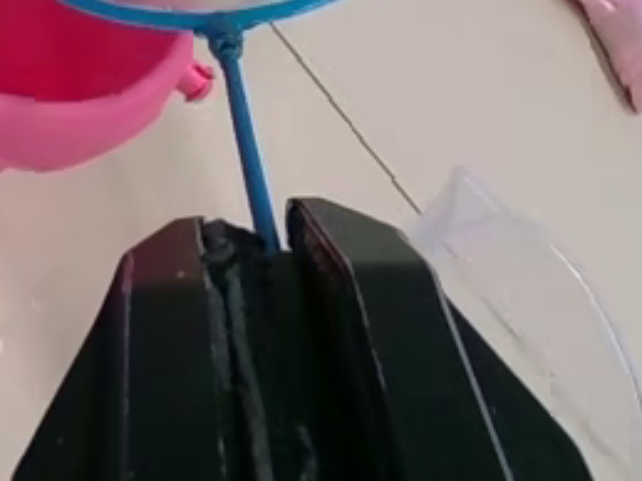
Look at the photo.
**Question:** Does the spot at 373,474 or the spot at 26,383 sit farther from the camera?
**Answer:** spot at 26,383

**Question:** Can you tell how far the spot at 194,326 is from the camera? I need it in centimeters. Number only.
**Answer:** 6.9

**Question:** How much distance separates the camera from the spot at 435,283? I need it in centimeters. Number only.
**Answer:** 7.5

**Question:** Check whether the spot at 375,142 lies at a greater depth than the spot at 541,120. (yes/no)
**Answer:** no

